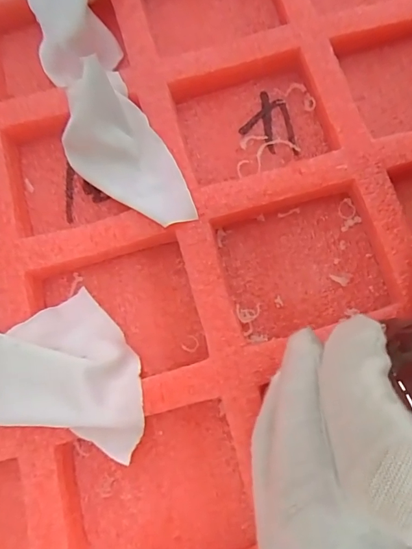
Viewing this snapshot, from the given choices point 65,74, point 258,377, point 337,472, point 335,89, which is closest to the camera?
point 337,472

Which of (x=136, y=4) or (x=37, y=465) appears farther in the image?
(x=136, y=4)

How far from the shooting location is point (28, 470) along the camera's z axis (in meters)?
0.17

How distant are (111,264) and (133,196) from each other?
0.03 metres

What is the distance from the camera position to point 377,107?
20.5cm

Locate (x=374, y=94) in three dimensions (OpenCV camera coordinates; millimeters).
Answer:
(83, -89, 206)

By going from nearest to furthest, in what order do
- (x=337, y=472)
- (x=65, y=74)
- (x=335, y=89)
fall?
1. (x=337, y=472)
2. (x=335, y=89)
3. (x=65, y=74)

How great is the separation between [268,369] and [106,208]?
0.339ft

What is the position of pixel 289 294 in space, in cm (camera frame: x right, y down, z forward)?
(3.7, 0.8, 19.0)

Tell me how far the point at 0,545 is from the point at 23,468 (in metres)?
0.04

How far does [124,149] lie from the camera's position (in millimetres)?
198

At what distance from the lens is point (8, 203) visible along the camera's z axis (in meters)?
0.20

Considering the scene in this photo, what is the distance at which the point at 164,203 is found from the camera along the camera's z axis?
187mm

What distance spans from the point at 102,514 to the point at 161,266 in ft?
0.33

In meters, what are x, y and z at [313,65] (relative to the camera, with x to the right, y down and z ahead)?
(0.050, -0.097, 0.196)

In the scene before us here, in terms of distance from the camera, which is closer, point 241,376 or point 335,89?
point 241,376

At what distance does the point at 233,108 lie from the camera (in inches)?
8.37

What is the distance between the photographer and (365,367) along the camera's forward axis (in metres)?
0.10

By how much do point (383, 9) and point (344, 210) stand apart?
0.10 m

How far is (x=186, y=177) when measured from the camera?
19.1 cm

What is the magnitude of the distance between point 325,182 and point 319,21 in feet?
0.27

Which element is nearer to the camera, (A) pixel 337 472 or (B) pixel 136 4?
(A) pixel 337 472

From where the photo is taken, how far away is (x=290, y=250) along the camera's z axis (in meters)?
0.20
